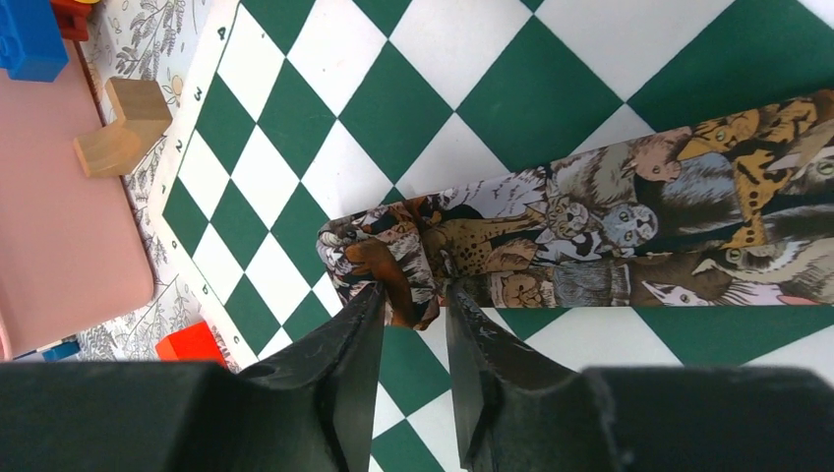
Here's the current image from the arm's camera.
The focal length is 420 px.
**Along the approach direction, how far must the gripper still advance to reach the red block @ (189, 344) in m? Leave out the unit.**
0.035

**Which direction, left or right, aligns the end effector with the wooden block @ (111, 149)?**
left

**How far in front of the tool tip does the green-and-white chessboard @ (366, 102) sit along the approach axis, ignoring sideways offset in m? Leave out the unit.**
0.063

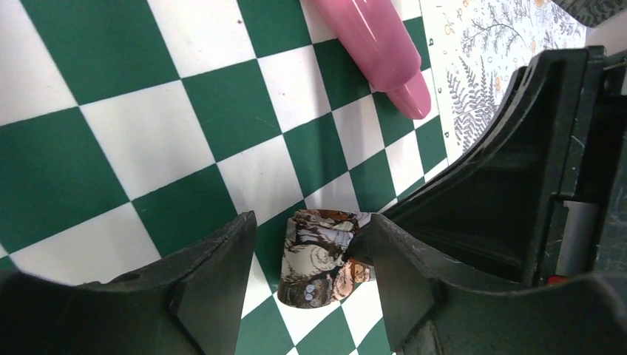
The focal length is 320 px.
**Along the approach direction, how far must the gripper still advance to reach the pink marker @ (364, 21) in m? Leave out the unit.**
0.079

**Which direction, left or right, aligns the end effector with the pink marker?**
right

